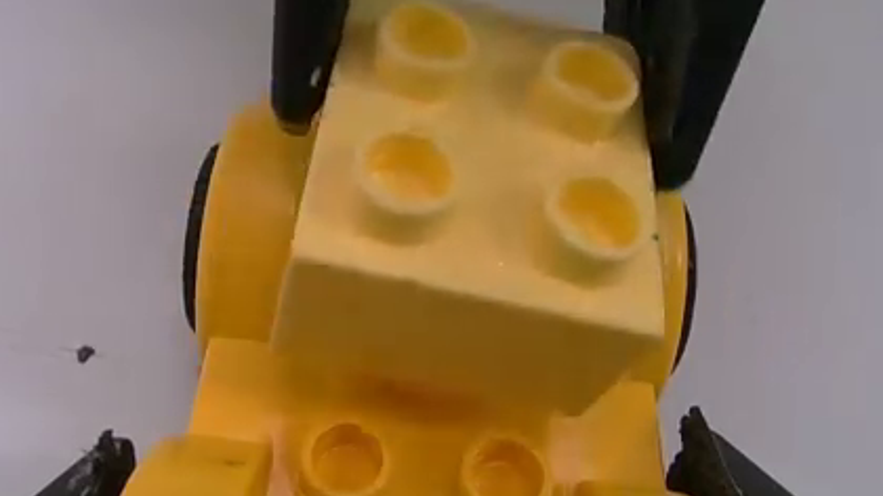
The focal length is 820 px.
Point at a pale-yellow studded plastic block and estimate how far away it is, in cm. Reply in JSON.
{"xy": [476, 255], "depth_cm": 7.5}
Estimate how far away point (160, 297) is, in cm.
12.0
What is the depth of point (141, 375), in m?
0.111
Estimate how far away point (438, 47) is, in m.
0.087
